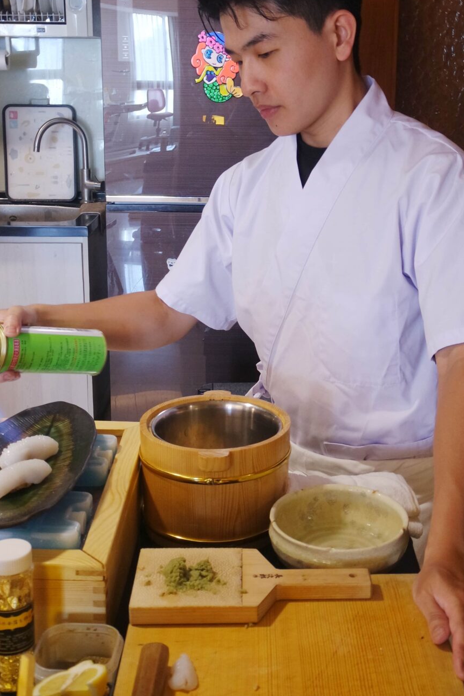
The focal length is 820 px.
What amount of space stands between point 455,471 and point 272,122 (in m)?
0.65

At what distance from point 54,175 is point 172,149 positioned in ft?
2.63

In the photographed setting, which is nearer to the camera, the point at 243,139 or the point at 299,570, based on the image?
the point at 299,570

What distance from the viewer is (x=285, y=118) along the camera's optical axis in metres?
1.31

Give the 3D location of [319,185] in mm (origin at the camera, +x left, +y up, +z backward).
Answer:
(-142, 265, -1330)

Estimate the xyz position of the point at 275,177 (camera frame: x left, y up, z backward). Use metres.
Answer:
(-0.08, 0.30, -1.44)

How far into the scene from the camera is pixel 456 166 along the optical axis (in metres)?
1.20

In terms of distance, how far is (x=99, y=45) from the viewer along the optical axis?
11.6 feet

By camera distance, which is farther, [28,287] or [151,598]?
[28,287]

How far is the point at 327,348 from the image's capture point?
52.5 inches

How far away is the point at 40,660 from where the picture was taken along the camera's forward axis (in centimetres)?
76

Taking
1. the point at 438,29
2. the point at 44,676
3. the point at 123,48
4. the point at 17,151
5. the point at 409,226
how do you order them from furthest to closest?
the point at 17,151, the point at 123,48, the point at 438,29, the point at 409,226, the point at 44,676

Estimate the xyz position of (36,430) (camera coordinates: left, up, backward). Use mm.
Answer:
(245, -103, -1057)

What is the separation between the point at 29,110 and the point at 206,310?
7.45 feet

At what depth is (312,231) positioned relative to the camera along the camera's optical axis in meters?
1.33

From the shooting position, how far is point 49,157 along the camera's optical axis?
3531 millimetres

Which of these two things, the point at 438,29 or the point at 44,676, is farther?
the point at 438,29

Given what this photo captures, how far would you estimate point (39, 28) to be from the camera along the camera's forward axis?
3116mm

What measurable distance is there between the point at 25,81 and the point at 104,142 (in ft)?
2.78

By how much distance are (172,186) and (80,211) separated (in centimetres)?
57

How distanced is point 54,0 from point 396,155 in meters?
2.37

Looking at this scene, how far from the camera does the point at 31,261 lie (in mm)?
3075

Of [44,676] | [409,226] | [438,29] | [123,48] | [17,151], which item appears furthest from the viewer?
[17,151]
